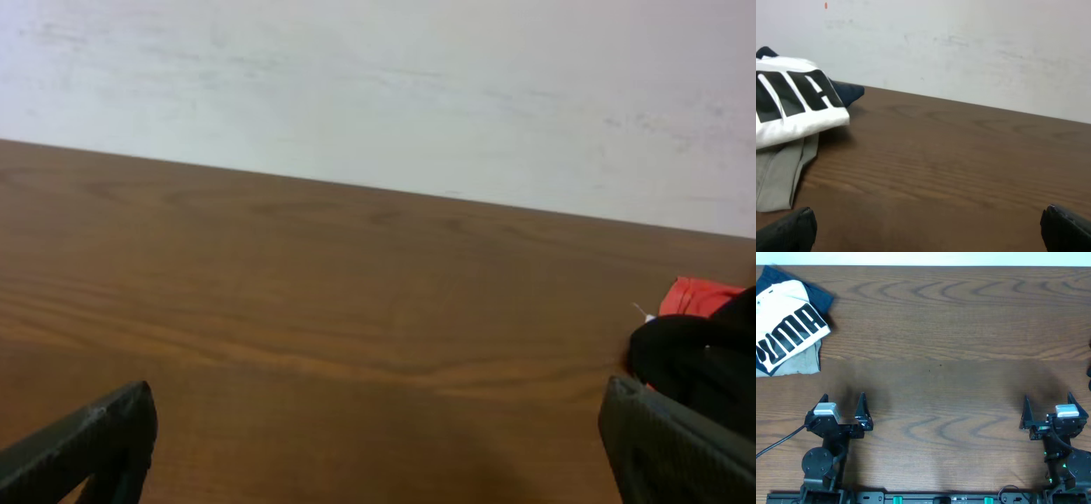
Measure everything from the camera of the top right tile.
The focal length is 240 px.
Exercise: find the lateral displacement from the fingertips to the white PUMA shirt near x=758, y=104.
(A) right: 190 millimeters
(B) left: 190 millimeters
B
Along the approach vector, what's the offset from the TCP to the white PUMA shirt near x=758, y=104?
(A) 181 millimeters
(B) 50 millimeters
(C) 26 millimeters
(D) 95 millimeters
A
